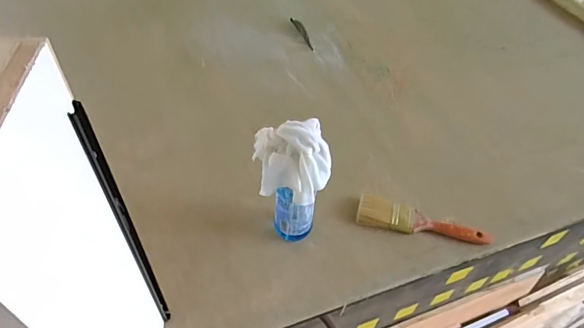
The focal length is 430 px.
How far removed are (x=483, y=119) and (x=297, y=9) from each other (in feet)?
1.801

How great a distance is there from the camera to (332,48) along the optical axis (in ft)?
3.395

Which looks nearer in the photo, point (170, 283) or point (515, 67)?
point (170, 283)

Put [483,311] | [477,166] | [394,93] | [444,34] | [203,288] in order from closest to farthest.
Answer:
[203,288]
[477,166]
[394,93]
[444,34]
[483,311]

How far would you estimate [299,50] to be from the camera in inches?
40.99

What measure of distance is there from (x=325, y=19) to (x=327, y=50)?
11.9cm

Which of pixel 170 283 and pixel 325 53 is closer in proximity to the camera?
pixel 170 283

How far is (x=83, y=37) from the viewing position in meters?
1.005

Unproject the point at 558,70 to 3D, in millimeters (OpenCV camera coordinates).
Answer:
(626, -219, 1021)

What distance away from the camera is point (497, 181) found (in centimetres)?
78.2

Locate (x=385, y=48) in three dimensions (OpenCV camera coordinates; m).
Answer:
(0.223, -0.276, 1.040)

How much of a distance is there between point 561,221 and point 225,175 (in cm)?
59.3

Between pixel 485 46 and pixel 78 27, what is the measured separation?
981 mm

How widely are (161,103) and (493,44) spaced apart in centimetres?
80.7

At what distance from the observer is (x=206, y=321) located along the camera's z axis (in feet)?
2.042

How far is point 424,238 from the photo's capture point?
0.717m

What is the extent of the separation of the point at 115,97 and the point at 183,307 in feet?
1.533

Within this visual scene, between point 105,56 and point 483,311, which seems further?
point 483,311

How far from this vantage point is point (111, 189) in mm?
406

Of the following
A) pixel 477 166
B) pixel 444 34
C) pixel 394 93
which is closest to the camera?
pixel 477 166

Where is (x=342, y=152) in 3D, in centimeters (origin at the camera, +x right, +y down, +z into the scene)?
(9.6, -2.3, 82.8)

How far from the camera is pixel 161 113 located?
0.870m

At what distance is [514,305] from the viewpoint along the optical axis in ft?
4.605
